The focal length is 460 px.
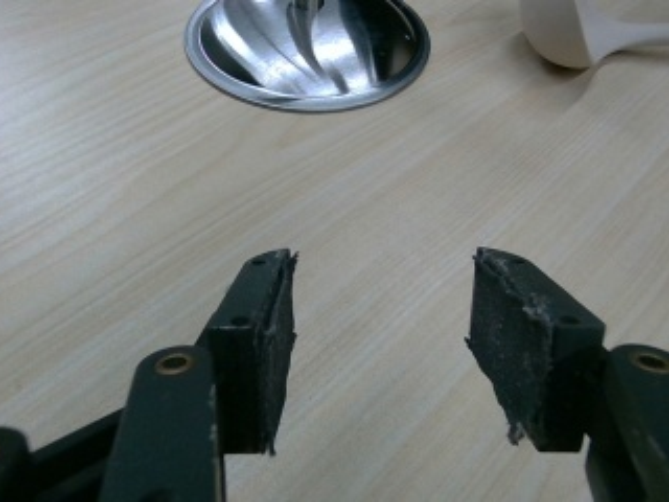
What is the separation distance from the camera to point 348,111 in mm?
246

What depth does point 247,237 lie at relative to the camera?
0.638 feet

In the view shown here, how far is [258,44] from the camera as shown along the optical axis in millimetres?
269

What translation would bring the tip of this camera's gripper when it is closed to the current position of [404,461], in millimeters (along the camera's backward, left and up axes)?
(-34, -10, -61)

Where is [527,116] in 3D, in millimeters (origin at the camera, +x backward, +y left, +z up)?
(-253, -110, 77)

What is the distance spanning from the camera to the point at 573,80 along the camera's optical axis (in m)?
0.28

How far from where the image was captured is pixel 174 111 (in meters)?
0.24

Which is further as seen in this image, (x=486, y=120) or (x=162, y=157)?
(x=486, y=120)

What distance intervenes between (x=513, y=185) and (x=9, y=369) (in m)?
0.22

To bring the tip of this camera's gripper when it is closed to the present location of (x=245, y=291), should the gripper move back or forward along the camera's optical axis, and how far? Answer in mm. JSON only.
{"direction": "back", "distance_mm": 29}

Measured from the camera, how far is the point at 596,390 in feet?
0.23

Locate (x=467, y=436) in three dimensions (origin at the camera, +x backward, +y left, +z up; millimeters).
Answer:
(-152, -45, -63)

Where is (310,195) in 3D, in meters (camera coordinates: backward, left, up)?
(-0.210, 0.011, 0.026)

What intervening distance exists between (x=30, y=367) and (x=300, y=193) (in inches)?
4.84

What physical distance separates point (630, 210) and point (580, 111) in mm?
74

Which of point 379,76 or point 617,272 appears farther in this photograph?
point 379,76

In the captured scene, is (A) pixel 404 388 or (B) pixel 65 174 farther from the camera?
(B) pixel 65 174

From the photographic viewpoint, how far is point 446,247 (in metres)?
0.20

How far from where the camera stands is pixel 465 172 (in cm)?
22.4

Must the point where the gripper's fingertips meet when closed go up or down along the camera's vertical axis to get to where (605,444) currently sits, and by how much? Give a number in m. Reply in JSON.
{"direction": "down", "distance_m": 0.021}

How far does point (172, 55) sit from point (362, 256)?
6.85 inches

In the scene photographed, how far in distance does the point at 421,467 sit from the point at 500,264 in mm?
87

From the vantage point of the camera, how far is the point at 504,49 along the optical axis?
29.2 cm

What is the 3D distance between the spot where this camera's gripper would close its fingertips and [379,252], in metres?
0.08

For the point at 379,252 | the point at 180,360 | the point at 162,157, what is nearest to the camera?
the point at 180,360

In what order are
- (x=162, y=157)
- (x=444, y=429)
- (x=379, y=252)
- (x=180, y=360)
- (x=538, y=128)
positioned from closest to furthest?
(x=180, y=360)
(x=444, y=429)
(x=379, y=252)
(x=162, y=157)
(x=538, y=128)

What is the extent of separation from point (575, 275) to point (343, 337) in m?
0.11
